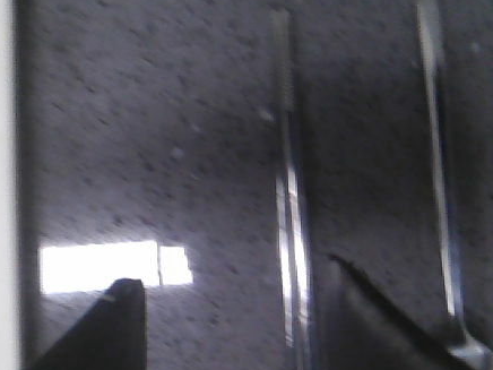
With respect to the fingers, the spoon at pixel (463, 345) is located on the right.
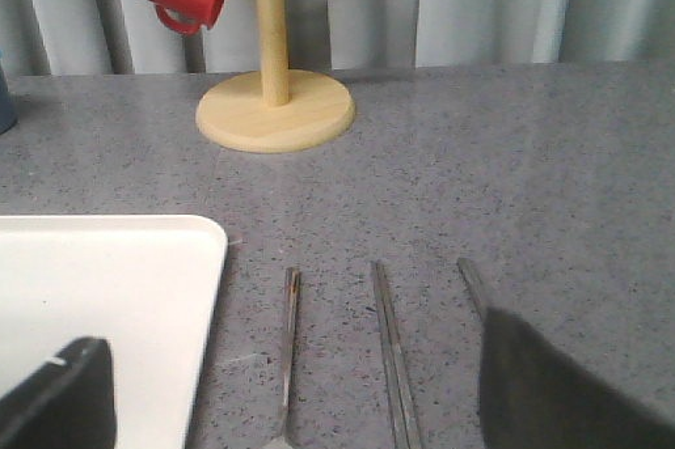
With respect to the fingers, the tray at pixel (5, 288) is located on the left.
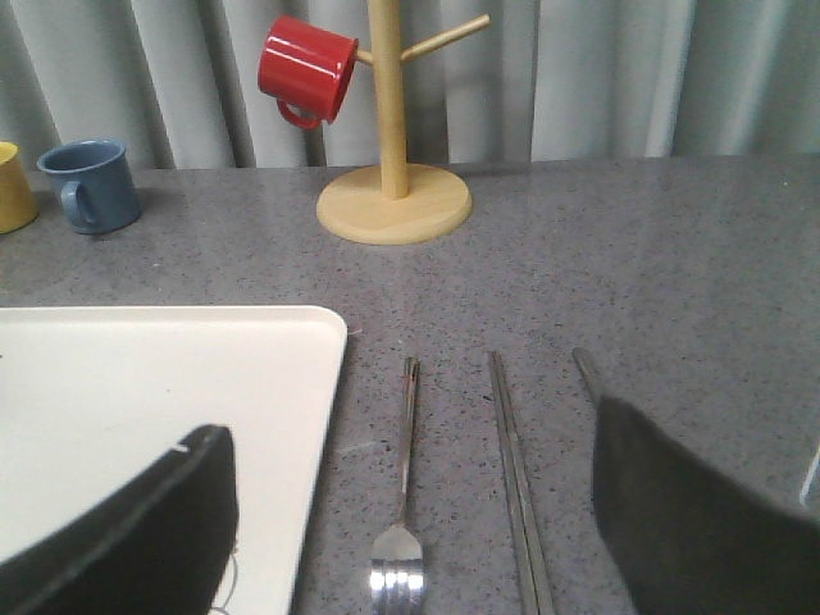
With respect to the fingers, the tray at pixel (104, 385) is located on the left.
